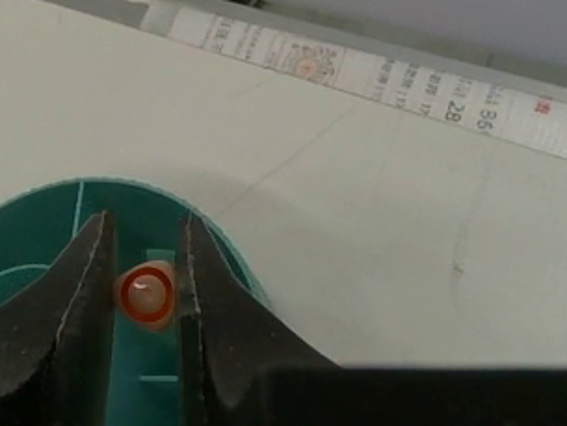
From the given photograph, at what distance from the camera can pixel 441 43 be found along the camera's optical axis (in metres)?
0.395

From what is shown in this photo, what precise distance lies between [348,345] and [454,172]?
9.4cm

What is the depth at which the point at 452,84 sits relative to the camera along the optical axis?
380 mm

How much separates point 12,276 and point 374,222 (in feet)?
0.569

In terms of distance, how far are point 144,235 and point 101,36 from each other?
0.199 meters

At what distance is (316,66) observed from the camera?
0.399 metres

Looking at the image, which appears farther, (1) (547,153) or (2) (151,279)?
(1) (547,153)

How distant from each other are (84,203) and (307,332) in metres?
0.118

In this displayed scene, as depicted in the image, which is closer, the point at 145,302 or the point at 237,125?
the point at 145,302

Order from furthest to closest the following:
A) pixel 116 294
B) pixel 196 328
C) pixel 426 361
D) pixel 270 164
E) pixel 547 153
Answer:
pixel 270 164
pixel 547 153
pixel 426 361
pixel 116 294
pixel 196 328

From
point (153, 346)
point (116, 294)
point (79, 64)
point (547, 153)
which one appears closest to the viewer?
point (116, 294)

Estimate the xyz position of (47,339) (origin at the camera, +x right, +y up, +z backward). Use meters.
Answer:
(-0.027, -0.015, -0.083)

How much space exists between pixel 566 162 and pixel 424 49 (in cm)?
9.9

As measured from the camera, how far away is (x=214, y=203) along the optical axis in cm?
36.4

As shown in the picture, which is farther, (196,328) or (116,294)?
(116,294)

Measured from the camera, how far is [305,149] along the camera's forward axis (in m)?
0.368

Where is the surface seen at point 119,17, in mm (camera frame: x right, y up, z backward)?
(-103, 123, -443)

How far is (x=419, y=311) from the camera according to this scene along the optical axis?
32.4cm

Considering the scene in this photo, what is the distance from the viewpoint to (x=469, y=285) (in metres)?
0.325

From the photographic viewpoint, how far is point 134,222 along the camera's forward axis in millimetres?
273

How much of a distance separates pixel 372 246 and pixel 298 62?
0.120 meters

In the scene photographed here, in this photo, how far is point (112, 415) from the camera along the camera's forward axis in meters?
0.220

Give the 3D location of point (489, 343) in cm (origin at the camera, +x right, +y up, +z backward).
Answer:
(8.2, -5.2, -31.4)
